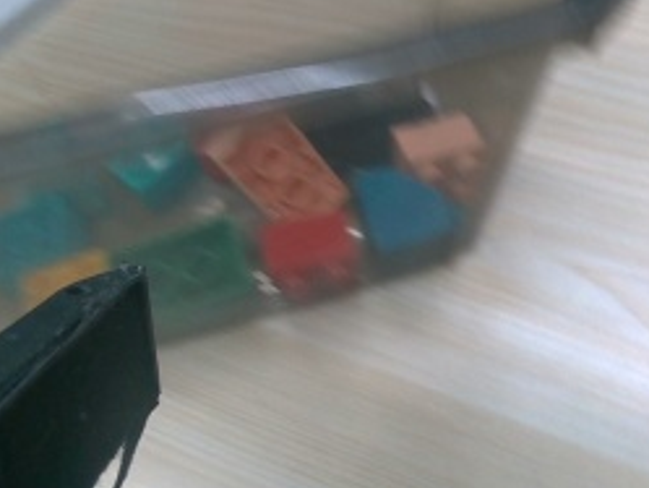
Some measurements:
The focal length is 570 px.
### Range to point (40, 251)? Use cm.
Approx. 15.1 cm.

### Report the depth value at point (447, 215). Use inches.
Approx. 7.7 in.

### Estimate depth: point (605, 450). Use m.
Approx. 0.187 m.

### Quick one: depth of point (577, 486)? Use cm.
Approx. 18.2 cm.

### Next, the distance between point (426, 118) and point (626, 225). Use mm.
Approx. 137 mm.

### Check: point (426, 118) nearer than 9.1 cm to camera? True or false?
False.

